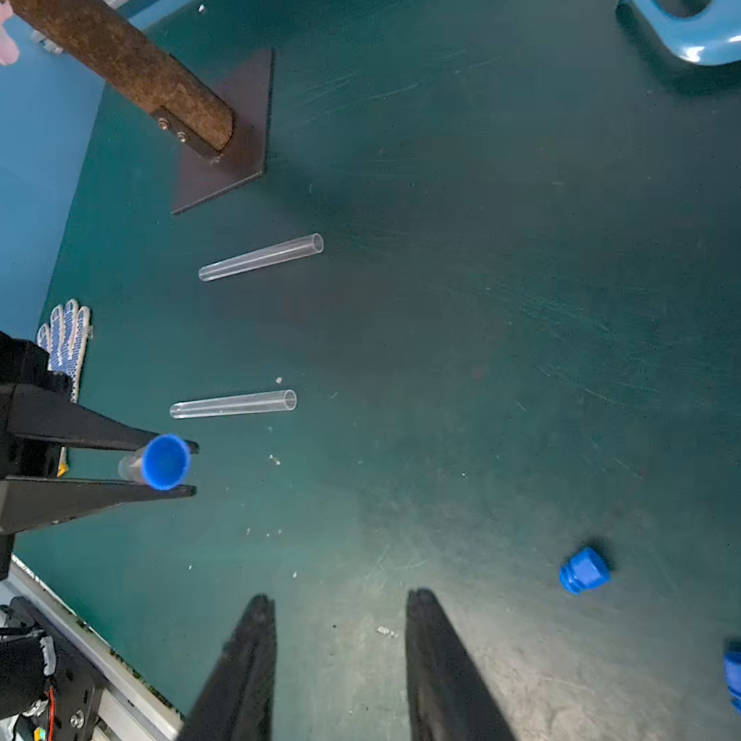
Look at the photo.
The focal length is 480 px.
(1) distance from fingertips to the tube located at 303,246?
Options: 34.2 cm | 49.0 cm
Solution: 34.2 cm
